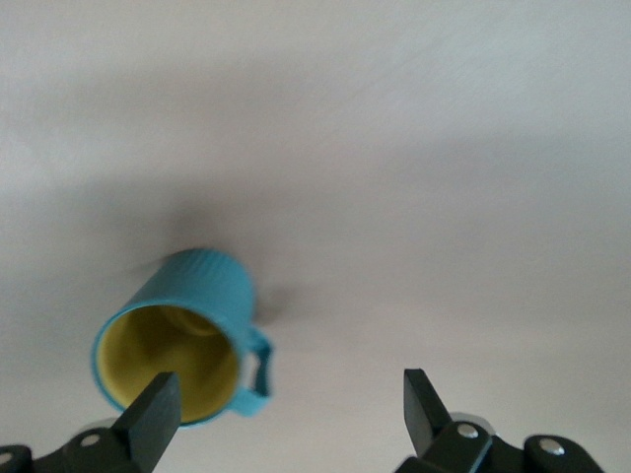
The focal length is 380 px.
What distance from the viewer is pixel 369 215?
0.297 meters

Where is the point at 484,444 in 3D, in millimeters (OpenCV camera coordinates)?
(43, 54, 98)

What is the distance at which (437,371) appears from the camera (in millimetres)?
339

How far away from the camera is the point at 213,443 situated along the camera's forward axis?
350 mm

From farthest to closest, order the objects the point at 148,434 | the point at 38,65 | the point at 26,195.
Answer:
the point at 26,195 > the point at 38,65 > the point at 148,434

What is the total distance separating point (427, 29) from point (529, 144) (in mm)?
116

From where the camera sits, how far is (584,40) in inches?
10.63

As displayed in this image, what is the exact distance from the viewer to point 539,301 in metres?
0.325

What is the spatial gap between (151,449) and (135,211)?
0.204 meters

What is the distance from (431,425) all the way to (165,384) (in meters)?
0.092

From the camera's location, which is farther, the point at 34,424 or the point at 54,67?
the point at 34,424

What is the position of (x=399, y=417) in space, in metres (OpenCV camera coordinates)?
(0.075, 0.165, 0.349)

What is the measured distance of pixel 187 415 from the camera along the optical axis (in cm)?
22.9

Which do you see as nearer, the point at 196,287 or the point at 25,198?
the point at 196,287

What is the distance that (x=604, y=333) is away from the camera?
13.28 inches

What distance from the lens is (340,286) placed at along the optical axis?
312 millimetres

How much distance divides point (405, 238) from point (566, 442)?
0.708ft

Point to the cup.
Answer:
(192, 311)
